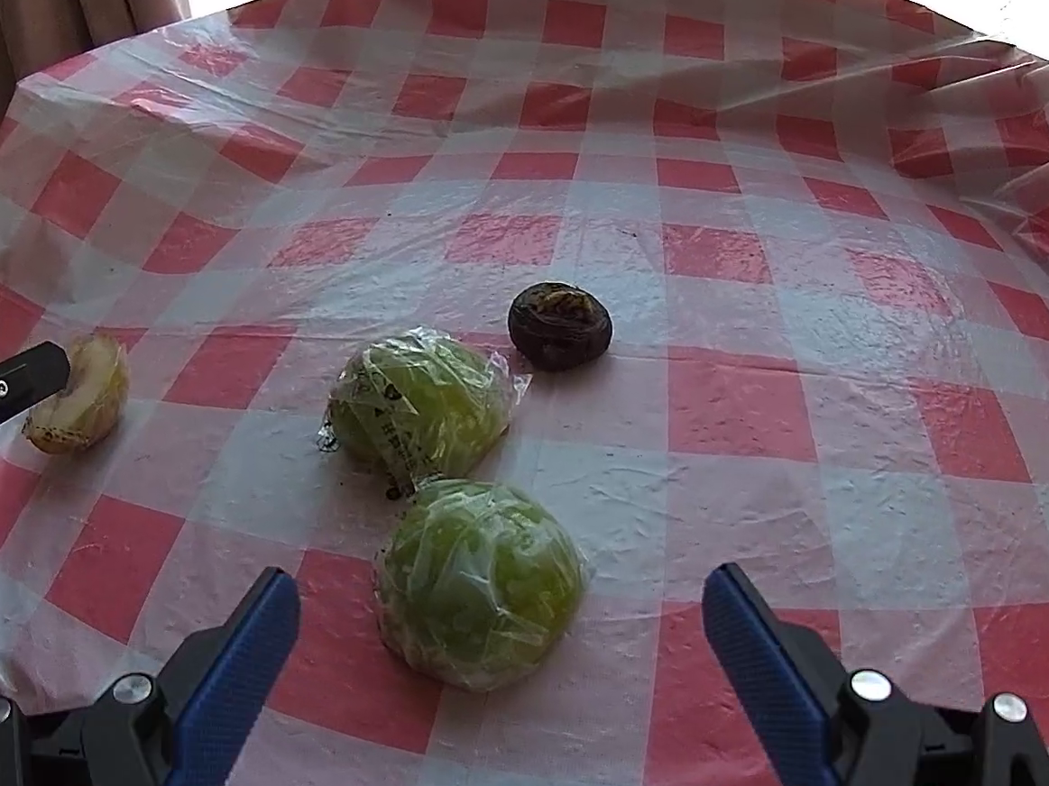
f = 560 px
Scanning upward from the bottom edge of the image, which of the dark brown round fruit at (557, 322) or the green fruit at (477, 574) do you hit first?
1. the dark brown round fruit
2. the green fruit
2
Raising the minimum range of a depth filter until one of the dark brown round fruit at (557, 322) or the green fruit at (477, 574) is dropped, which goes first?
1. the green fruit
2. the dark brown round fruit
1
